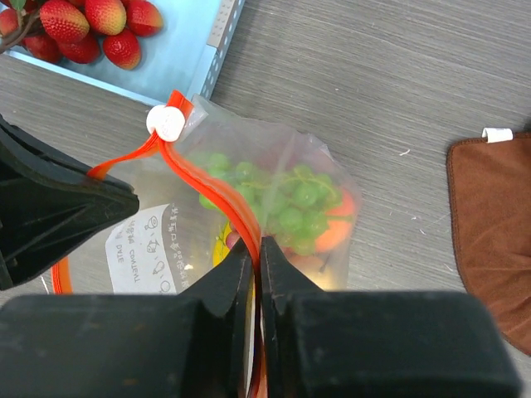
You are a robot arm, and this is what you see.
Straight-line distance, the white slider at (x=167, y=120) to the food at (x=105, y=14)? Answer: 0.234 m or so.
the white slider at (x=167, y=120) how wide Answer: Best guess: 0.017 m.
